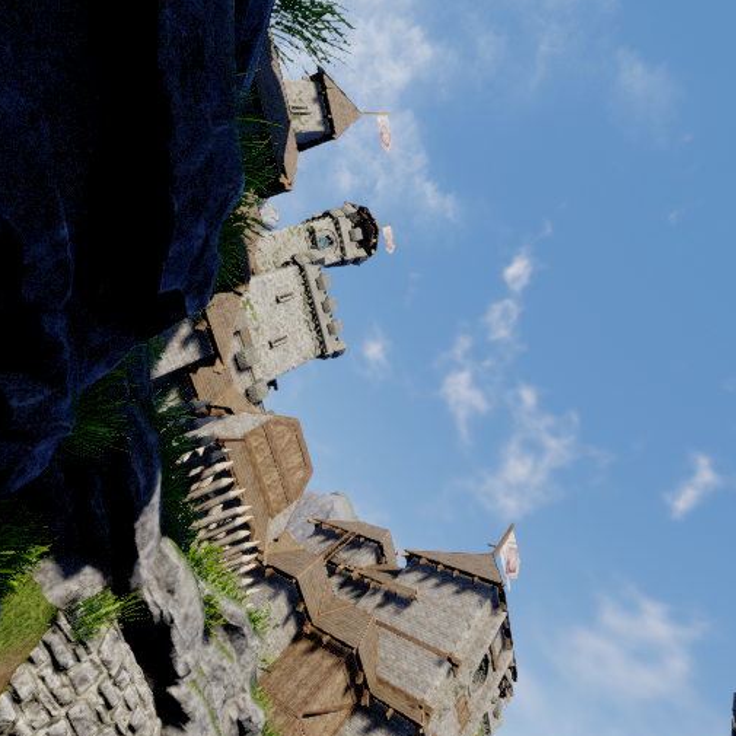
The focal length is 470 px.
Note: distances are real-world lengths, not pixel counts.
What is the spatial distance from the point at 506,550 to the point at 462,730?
13.5 meters

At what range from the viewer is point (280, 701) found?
19.9 meters

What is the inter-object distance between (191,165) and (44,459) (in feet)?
14.8

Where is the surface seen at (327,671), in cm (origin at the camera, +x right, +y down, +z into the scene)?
(-185, 1389, 2086)

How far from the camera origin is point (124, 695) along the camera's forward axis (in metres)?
8.18

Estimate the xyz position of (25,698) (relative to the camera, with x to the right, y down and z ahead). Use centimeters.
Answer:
(-523, 506, 695)

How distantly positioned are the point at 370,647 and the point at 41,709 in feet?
64.4

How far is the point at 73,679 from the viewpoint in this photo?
24.4ft

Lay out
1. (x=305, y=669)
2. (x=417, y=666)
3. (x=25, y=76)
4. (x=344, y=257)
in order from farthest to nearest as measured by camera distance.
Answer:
(x=344, y=257), (x=417, y=666), (x=305, y=669), (x=25, y=76)

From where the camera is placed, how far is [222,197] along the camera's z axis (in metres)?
3.24

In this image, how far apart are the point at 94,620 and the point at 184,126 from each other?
8.38 metres

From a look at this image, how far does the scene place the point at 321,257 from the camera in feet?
163

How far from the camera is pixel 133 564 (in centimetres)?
818

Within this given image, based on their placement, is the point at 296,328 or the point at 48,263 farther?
the point at 296,328

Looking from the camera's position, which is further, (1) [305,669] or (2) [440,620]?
(2) [440,620]

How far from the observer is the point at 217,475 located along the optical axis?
1958cm

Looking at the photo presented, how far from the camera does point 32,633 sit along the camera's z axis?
704cm

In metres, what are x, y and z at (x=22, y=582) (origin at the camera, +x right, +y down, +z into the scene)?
(-5.27, 3.28, 7.02)

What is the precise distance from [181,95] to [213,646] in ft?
37.0

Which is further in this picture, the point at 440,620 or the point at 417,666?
the point at 440,620

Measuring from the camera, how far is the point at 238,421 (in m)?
20.0

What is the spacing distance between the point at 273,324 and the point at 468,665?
33.3 metres

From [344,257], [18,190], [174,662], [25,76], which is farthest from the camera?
[344,257]
